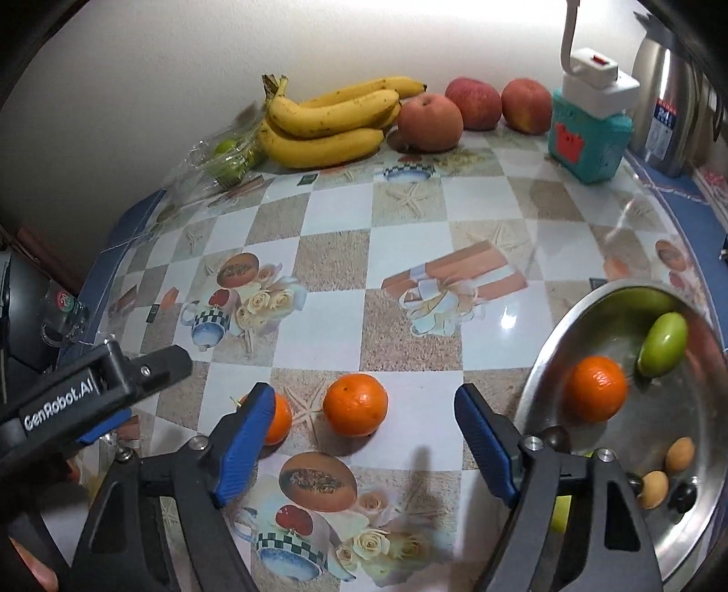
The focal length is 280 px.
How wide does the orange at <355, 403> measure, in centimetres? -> Looks like 3.7 centimetres.
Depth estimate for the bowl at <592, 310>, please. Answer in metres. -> It's roughly 0.127 metres from the lens.
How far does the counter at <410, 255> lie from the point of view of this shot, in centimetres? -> About 21.1 centimetres.
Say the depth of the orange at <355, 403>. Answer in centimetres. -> I'd say 14.2 centimetres.
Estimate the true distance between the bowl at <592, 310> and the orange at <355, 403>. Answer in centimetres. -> Around 15.2 centimetres, point to point.
